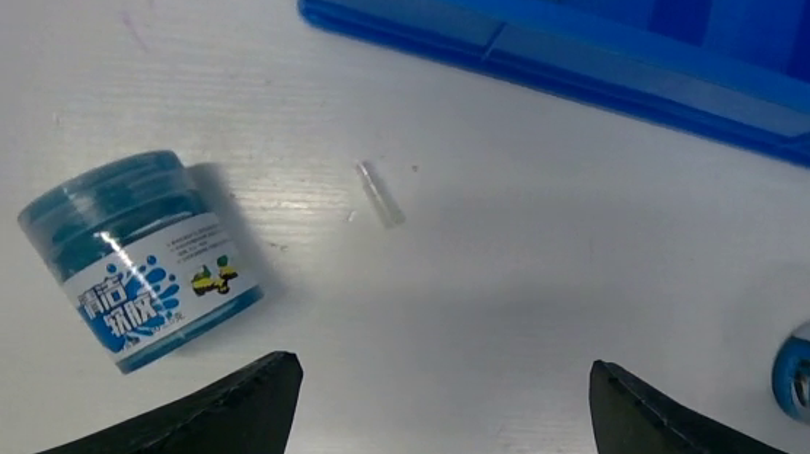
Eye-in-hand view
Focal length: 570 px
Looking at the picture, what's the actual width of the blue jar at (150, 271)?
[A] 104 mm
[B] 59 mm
[B] 59 mm
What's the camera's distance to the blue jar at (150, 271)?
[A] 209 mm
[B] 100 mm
[A] 209 mm
